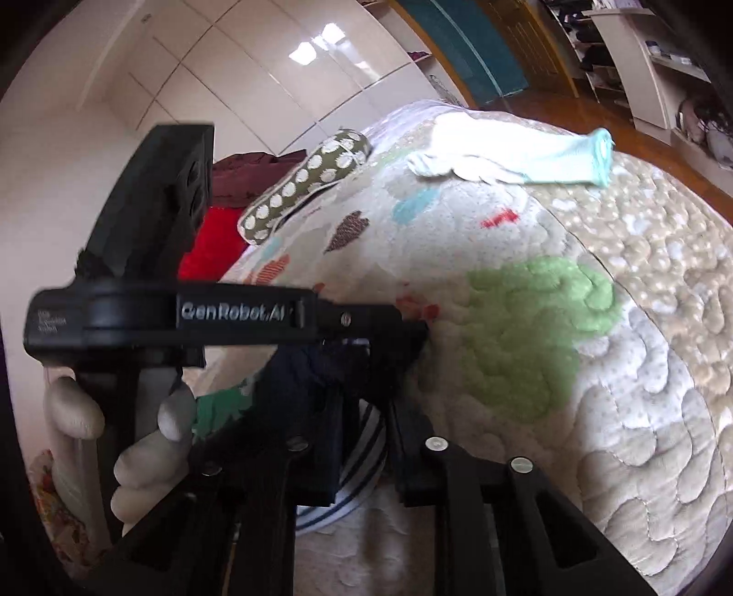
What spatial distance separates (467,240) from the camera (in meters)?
0.168

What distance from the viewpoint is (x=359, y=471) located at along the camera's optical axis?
0.361 feet

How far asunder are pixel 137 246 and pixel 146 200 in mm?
18

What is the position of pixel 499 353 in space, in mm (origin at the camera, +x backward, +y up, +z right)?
(-112, -16, 59)

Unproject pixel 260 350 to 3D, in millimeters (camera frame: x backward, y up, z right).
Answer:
(-275, -36, -103)

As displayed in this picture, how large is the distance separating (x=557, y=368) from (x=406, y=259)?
13.4 cm

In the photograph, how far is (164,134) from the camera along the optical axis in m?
0.080

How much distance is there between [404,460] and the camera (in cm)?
7.2

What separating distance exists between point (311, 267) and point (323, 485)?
28.8 centimetres

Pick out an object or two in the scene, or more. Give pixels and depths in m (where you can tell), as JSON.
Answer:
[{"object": "striped fabric", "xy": [362, 449], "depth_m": 0.113}, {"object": "pants", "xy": [293, 367]}, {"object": "dotted pillow", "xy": [303, 184], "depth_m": 0.598}]

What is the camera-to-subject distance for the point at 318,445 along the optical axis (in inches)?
3.13

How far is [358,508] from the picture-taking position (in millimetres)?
106

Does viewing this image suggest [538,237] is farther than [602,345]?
Yes

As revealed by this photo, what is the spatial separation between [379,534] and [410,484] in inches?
2.15

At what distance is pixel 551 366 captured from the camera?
91 millimetres

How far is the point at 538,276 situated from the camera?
11.9 cm

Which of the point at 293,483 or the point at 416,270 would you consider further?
the point at 416,270

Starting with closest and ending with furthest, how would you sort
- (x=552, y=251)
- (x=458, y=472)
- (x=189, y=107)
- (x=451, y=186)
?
(x=458, y=472)
(x=552, y=251)
(x=451, y=186)
(x=189, y=107)
